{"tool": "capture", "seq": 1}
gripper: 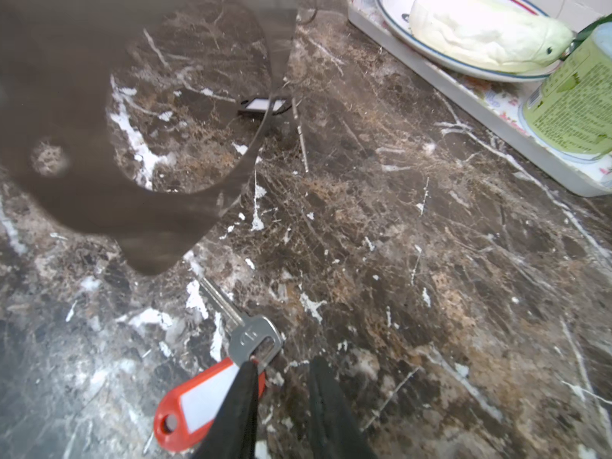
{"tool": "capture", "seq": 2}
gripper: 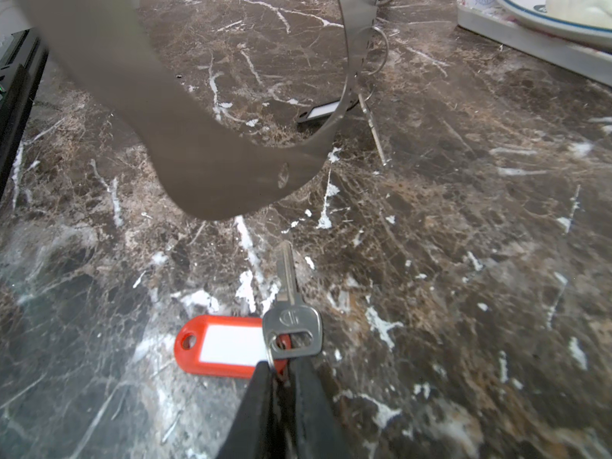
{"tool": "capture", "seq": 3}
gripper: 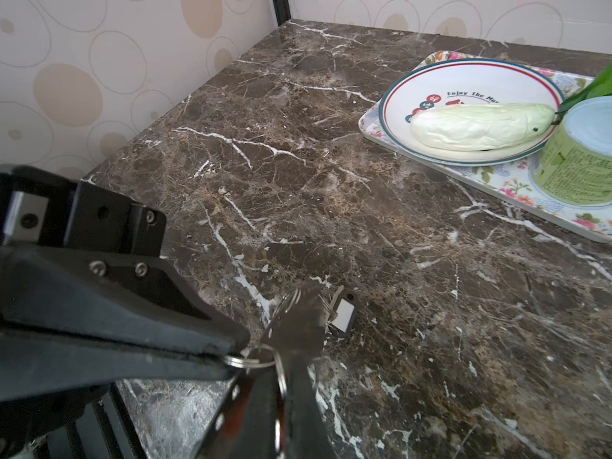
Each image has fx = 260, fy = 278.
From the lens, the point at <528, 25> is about 446 millimeters away.
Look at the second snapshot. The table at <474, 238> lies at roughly 131 millimeters from the camera.
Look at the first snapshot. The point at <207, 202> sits 155 millimeters from the camera.
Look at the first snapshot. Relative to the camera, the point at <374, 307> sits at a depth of 146 millimeters.
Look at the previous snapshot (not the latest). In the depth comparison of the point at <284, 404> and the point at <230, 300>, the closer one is the point at <284, 404>.
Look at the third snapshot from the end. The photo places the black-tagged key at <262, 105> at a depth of 199 millimeters.
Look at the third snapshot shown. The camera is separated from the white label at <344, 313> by 253 millimeters.
